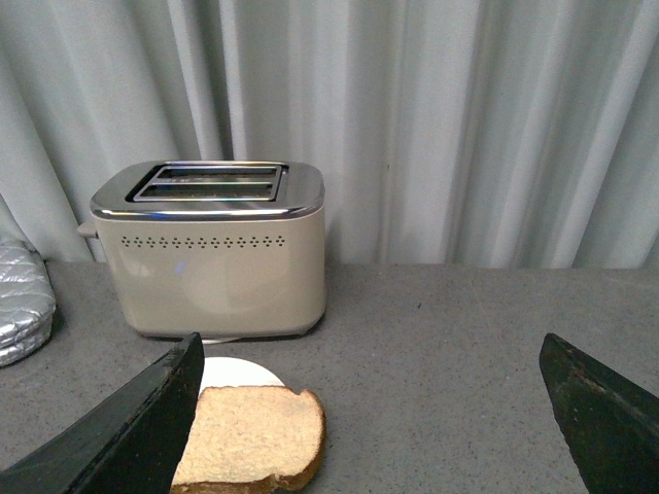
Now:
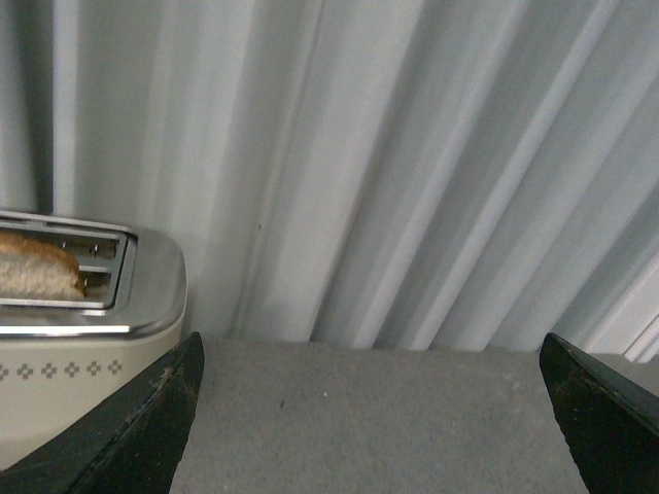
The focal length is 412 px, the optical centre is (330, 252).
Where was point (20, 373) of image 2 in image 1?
[225, 244]
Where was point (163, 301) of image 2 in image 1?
[308, 196]
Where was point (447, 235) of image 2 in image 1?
[574, 140]
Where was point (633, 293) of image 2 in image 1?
out of view
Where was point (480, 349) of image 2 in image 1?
[637, 266]
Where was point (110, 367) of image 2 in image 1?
[277, 241]
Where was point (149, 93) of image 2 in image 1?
[287, 65]
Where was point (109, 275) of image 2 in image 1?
[271, 185]
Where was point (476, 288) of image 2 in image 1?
[621, 195]
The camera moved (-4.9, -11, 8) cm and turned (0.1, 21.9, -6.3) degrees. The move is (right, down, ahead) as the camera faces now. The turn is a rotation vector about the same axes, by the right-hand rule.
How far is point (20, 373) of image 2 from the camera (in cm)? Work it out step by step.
In image 1: (225, 244)
Lens distortion: small
With the camera's turn undone = (225, 244) rotated by (-0.1, -21.9, 6.3) degrees = (31, 220)
Disparity in y = 220 - 373 = -153 px
Pixels from centre = 220 - 252 = -32 px
Depth = (focal length * move down - pixels from centre * move ahead) / disparity = (412 * (-11) - (-32) * 8) / (-153) = (-4532 - (-256)) / (-153) = -4276 / (-153) = 27.9 cm
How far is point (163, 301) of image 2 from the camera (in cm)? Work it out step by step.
In image 1: (308, 196)
Lens distortion: small
With the camera's turn undone = (308, 196) rotated by (-0.1, -21.9, 6.3) degrees = (146, 180)
Disparity in y = 180 - 301 = -121 px
Pixels from centre = 180 - 252 = -72 px
Depth = (focal length * move down - pixels from centre * move ahead) / disparity = (412 * (-11) - (-72) * 8) / (-121) = (-4532 - (-576)) / (-121) = -3956 / (-121) = 32.7 cm
